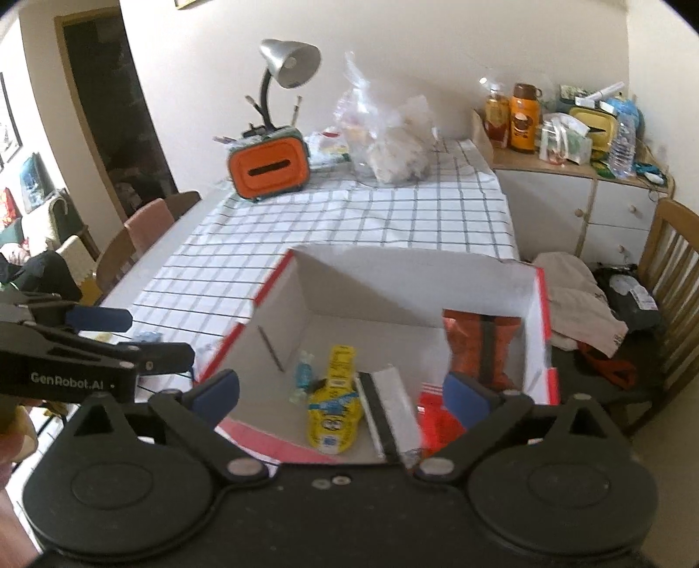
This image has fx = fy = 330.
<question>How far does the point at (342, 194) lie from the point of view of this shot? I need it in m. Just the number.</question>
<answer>0.689</answer>
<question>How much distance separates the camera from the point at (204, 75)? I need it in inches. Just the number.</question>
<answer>36.3</answer>
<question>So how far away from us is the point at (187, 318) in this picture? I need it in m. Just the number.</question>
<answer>0.479</answer>
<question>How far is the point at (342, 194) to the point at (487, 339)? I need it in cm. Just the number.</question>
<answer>49.7</answer>
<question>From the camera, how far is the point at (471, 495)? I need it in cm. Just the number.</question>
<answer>4.6</answer>
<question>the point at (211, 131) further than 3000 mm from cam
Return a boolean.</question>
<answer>False</answer>
